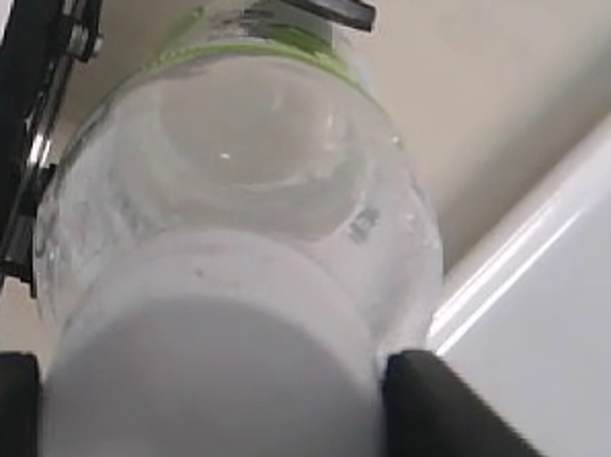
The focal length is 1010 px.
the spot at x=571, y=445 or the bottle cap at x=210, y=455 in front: bottle cap at x=210, y=455
